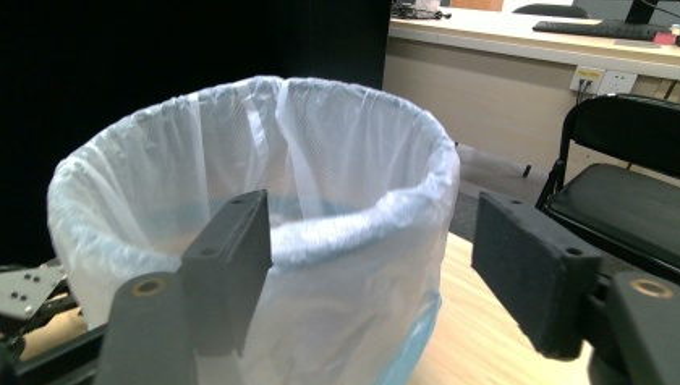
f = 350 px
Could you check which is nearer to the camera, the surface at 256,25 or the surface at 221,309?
the surface at 221,309
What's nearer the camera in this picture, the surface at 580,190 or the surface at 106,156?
the surface at 106,156
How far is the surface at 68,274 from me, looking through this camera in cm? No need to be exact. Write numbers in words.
sixteen centimetres
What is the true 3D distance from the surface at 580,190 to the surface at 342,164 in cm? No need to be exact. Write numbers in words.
one hundred two centimetres
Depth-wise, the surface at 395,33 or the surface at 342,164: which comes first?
the surface at 342,164
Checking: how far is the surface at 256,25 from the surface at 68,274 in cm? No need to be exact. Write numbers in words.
one hundred forty-three centimetres
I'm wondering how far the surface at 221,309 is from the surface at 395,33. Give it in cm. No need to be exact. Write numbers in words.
one hundred eighty-two centimetres
